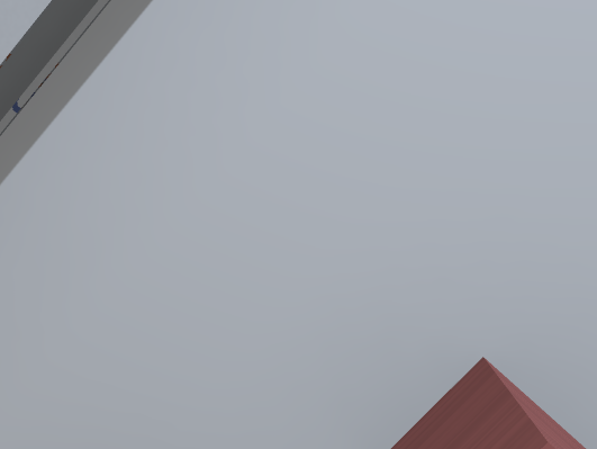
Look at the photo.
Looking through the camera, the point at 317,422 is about 143 millimeters away.
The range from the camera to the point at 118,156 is 133 millimeters.
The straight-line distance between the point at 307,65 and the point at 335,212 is 30 millimeters.
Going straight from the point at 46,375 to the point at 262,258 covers 53 millimeters.
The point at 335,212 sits 135 millimeters from the camera.
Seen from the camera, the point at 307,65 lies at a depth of 130 millimeters.
